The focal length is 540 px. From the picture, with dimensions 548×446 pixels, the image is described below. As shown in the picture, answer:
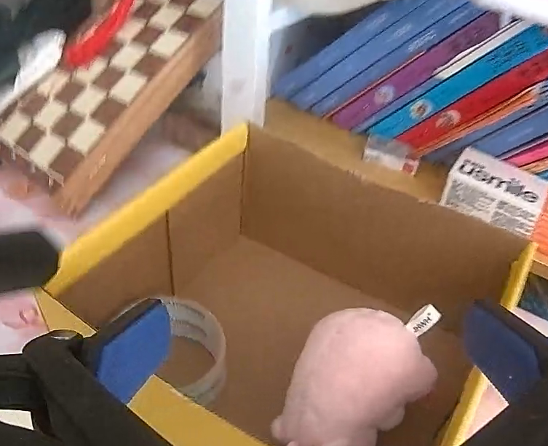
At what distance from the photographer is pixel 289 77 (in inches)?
22.42

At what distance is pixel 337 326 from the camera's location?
327 mm

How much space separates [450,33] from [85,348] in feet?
1.44

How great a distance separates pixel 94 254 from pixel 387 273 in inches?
8.75

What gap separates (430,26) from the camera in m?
0.45

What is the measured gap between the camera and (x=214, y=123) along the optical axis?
0.65 m

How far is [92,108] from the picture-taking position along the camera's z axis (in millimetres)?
489

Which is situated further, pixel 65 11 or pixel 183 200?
pixel 65 11

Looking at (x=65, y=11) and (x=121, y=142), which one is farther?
(x=65, y=11)

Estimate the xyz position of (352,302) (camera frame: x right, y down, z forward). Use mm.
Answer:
(64, 66, 443)

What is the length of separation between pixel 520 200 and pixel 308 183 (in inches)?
7.28

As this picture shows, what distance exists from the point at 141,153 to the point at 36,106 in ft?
0.41

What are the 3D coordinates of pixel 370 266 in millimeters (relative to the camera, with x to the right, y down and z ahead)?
(75, 35, 425)

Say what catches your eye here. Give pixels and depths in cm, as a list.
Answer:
- tape roll [199, 347]: 39.3 cm
- plush toy [359, 381]: 30.6 cm

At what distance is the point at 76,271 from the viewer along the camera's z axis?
0.31 meters

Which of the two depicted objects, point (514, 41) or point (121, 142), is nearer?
point (514, 41)

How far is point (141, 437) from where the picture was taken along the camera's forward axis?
66mm

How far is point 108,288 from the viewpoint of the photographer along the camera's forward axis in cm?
34.6
